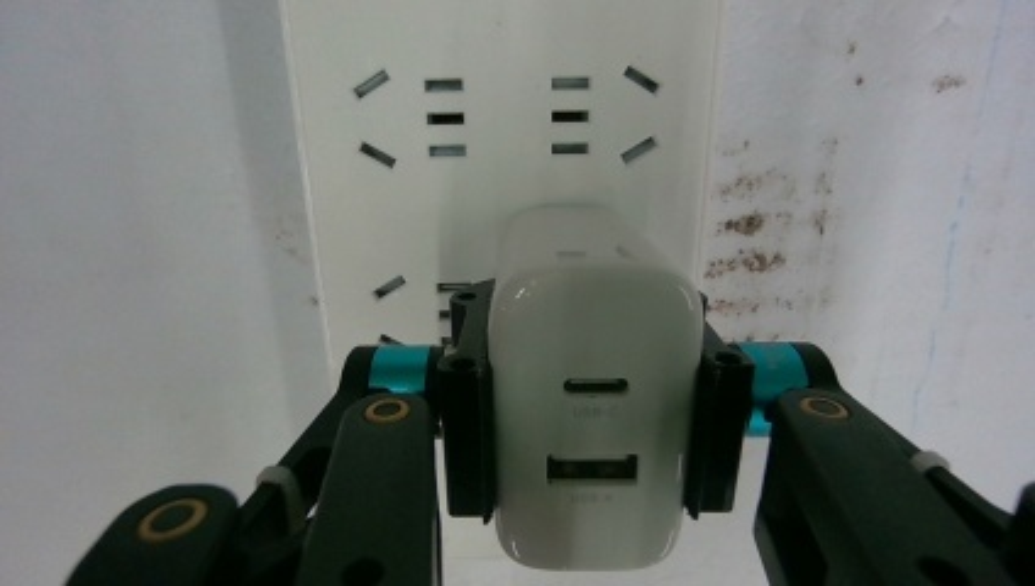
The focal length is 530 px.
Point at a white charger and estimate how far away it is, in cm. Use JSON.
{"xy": [599, 313], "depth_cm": 7.5}
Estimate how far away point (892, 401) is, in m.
0.16
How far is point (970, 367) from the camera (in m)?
0.16
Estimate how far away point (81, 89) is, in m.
0.13
